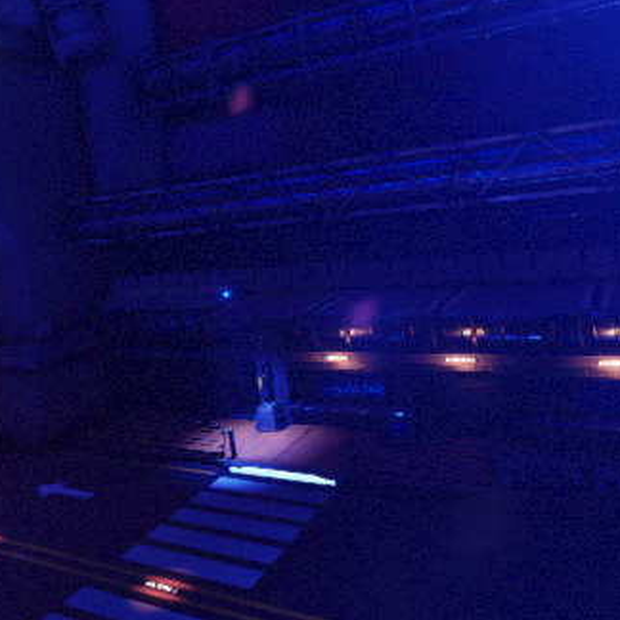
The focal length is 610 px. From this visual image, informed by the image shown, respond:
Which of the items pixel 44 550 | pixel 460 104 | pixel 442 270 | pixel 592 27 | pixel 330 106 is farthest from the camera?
pixel 592 27

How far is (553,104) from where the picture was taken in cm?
3107

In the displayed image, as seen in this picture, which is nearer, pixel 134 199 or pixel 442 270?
pixel 442 270

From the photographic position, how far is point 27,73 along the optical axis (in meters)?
26.5

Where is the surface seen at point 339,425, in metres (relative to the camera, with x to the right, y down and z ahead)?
(1.15, 4.40, 26.27)

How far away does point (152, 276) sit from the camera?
2915cm

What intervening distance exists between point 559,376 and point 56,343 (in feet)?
70.2

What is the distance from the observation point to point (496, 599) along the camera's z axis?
1574cm

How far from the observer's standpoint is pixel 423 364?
78.5ft

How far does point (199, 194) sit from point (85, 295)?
8.73 m

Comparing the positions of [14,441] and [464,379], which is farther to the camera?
[14,441]

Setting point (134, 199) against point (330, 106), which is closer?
point (134, 199)

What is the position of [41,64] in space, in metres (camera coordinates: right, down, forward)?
(-12.92, -11.79, 27.27)

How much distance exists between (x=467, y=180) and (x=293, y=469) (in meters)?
11.7

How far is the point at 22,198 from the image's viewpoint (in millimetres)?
27102

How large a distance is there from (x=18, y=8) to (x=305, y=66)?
13.3m

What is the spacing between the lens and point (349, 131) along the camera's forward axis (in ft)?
112

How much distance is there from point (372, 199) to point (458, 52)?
1494cm

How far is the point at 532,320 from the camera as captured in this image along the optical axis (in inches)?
858

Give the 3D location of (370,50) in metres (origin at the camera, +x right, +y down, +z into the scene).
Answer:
(2.57, -11.09, 24.56)

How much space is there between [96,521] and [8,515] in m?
3.69

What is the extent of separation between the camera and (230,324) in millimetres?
27852

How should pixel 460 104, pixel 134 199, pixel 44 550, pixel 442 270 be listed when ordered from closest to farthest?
1. pixel 44 550
2. pixel 442 270
3. pixel 134 199
4. pixel 460 104
